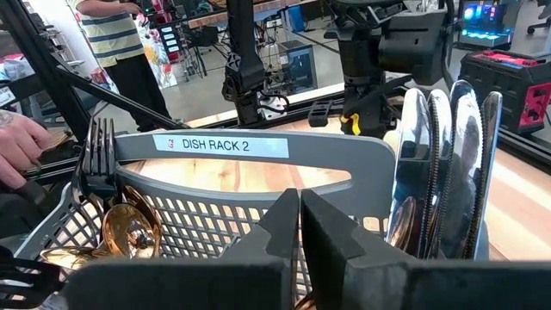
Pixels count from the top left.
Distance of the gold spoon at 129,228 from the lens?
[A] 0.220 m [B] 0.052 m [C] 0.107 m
[A] 0.220 m

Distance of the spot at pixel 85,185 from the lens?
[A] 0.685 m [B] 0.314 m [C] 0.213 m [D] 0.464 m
[C] 0.213 m

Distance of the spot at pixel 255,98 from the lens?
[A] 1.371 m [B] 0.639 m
[B] 0.639 m

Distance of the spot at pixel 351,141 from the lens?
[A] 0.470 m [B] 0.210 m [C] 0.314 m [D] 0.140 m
[D] 0.140 m

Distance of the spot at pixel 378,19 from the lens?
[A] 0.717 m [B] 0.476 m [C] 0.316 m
[C] 0.316 m

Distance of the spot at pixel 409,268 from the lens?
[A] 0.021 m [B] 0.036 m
[B] 0.036 m

